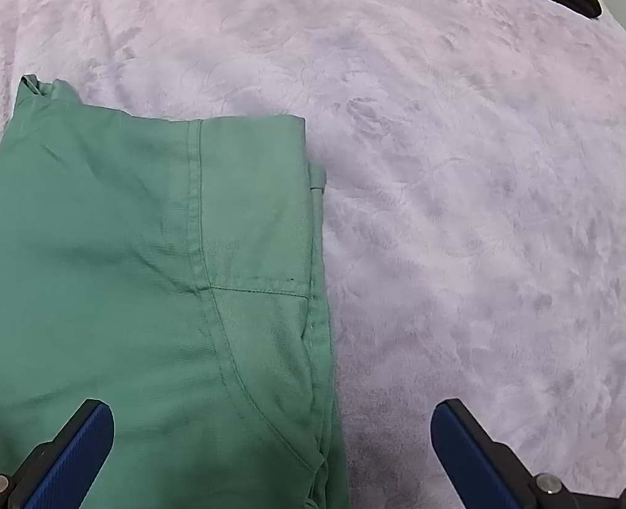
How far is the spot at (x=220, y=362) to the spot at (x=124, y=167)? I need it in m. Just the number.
0.126
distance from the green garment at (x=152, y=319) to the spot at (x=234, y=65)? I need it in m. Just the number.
0.205
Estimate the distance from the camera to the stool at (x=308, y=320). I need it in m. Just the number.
no stool visible
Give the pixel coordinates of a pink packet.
pink packet not visible
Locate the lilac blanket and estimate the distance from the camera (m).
(x=495, y=220), 0.251 metres
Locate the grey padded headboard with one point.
no grey padded headboard visible
